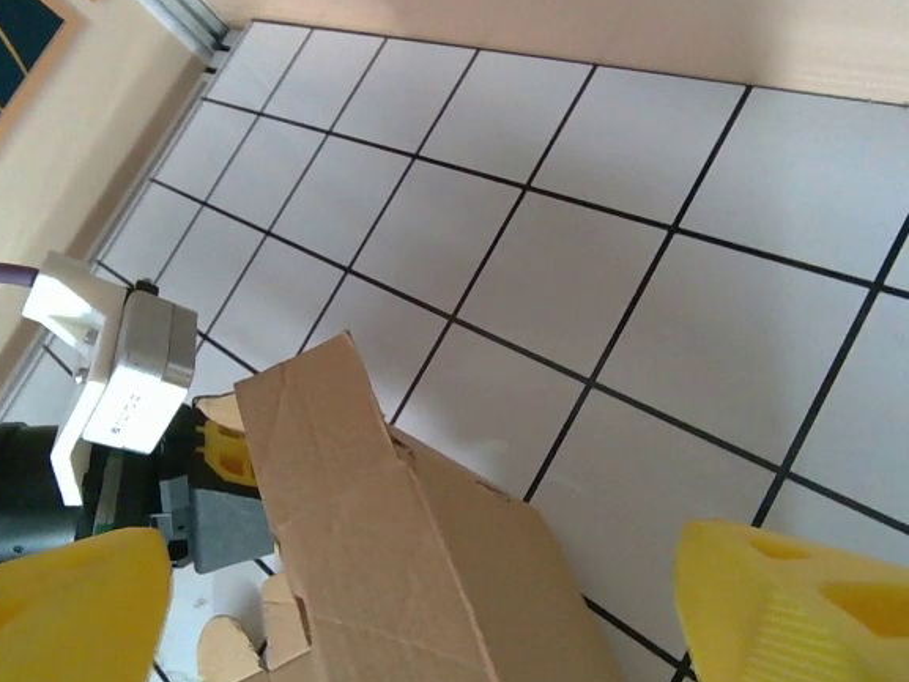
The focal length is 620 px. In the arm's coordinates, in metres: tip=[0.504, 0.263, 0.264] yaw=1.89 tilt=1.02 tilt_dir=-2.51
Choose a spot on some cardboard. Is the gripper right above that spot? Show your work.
Cardboard: pixel (434, 588)
Going straight down, the gripper lands at: (657, 617)
Gap right in the picture ≈ -0.031 m
Gap up in the picture ≈ 0.003 m
Picture right, in the arm's axes = (cos(yaw), sin(yaw)) = (cos(1.89), sin(1.89)) = (-0.314, 0.949)
Picture up, in the arm's axes = (-sin(yaw), cos(yaw)) = (-0.949, -0.314)
Move = gap right * picture right + gap up * picture up = -0.031 * (-0.314, 0.949) + 0.003 * (-0.949, -0.314) = (0.007, -0.030) m
Target = tip + move = (0.504, 0.263) + (0.007, -0.030) = (0.511, 0.233) m
Length of the move = sqrt(0.007^2 + (-0.030)^2) = 0.031 m
Lined up (within 0.02 m)? 0.031 >= 0.02, so no
